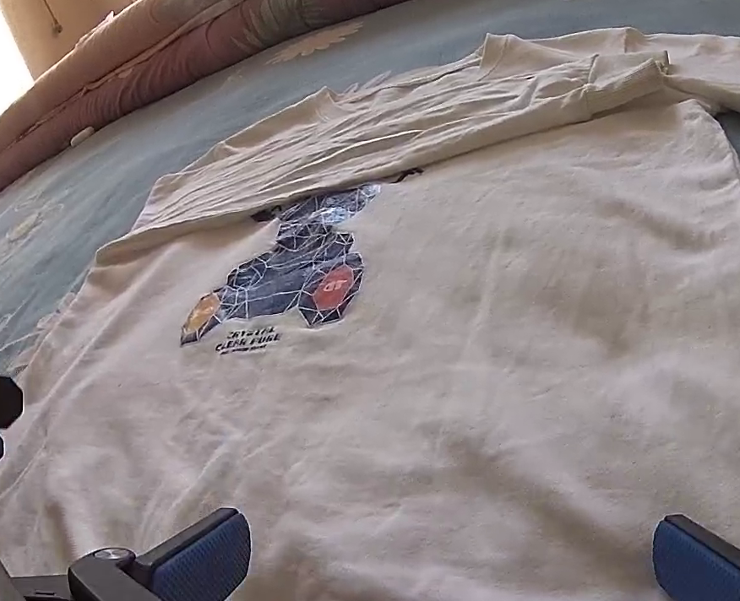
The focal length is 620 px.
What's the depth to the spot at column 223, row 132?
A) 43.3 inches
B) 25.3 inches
B

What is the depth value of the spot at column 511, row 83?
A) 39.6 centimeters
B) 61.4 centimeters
A

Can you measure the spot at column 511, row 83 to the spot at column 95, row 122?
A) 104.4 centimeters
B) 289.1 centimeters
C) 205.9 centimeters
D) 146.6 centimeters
A

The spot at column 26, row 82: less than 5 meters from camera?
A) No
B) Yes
B

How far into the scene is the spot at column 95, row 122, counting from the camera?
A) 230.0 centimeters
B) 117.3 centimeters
B

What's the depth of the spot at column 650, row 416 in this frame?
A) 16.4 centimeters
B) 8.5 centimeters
A

